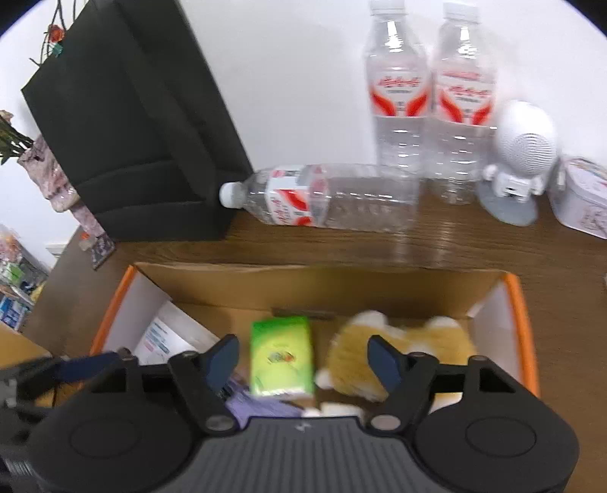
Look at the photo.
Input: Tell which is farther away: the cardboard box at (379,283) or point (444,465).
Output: cardboard box at (379,283)
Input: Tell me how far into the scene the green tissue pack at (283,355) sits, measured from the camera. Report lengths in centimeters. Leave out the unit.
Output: 20.9
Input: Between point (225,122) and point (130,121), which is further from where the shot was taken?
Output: point (225,122)
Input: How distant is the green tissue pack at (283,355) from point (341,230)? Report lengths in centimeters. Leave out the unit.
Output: 15.3
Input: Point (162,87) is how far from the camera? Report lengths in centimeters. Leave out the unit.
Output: 20.0
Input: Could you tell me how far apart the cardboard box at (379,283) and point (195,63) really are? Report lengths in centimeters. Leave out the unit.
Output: 30.3
